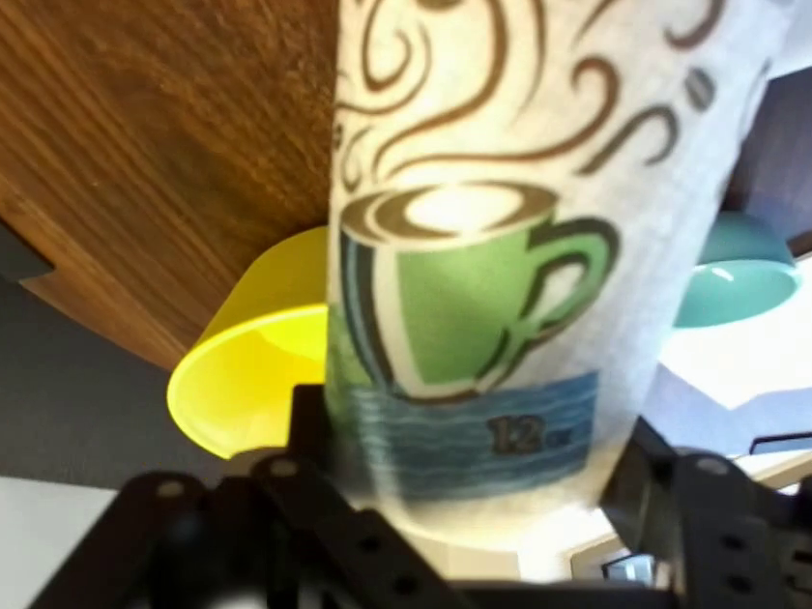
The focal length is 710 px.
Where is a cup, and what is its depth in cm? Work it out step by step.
Location: (464, 294)
Endpoints: (343, 301), (605, 280)
Size in the image = √((605 - 343)² + (301 - 280)²) = 263 px
Real size ≈ 4.3 cm
Distance = focal length · real size / size in the image = 710 · 4.3 / 263 = 11.6 cm
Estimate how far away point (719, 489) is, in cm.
11.6
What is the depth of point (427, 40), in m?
0.095
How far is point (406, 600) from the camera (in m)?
0.084
